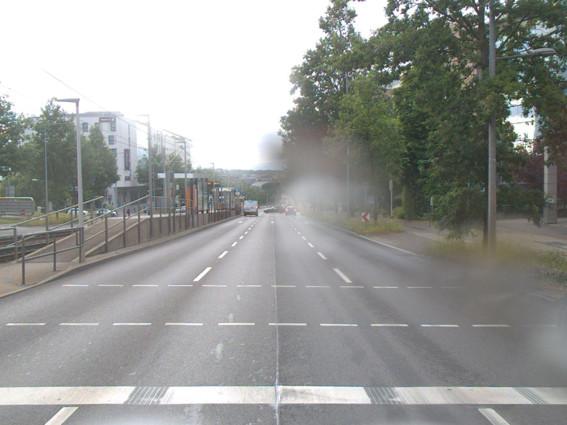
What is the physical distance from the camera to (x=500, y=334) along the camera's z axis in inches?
303

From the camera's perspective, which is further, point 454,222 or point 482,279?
point 454,222

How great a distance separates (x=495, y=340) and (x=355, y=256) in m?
12.5

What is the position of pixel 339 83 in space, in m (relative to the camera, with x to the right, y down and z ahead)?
(4.32, -9.56, 47.43)

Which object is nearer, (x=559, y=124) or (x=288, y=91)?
(x=559, y=124)

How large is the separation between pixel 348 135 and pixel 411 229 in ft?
23.1

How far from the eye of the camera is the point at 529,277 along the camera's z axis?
12.8 metres

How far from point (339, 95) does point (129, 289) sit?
36376 millimetres

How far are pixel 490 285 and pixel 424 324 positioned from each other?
192 inches

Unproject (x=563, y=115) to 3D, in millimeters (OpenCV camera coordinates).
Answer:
(6798, -2239, 14776)

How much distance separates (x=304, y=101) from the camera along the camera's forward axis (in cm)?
4663

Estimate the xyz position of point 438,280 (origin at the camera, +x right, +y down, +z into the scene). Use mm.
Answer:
(3392, 1422, 13333)

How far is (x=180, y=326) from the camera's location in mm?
8004

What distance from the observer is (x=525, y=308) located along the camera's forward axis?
965 cm

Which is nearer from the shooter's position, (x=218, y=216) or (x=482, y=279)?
(x=482, y=279)

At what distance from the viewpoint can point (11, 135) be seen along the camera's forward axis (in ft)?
180

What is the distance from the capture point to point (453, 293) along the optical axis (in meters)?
11.4

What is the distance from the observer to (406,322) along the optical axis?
27.8 feet

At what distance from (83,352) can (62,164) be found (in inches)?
2866

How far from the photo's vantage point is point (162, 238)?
28.6 meters

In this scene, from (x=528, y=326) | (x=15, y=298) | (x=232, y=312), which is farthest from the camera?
(x=15, y=298)

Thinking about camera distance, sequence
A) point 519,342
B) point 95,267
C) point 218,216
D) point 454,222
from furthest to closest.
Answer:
point 218,216 > point 454,222 > point 95,267 > point 519,342

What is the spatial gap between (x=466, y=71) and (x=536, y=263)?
7031 millimetres
